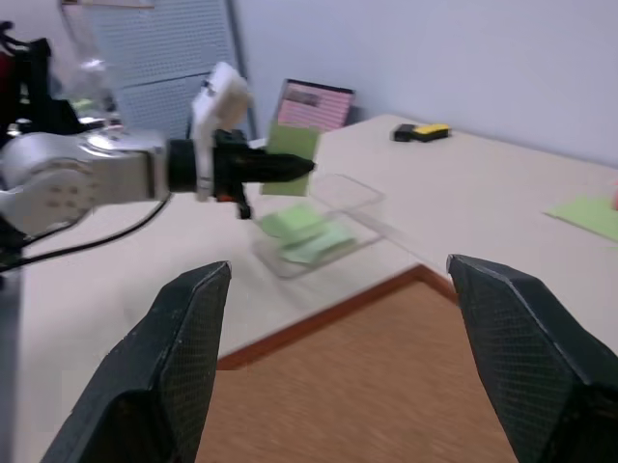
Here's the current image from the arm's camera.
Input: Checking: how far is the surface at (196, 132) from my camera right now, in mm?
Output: 321 millimetres
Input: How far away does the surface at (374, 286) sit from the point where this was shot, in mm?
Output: 367 millimetres
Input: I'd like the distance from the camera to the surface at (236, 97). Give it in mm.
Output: 319 millimetres
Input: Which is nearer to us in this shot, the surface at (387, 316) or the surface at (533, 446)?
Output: the surface at (533, 446)
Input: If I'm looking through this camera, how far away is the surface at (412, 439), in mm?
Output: 236 millimetres
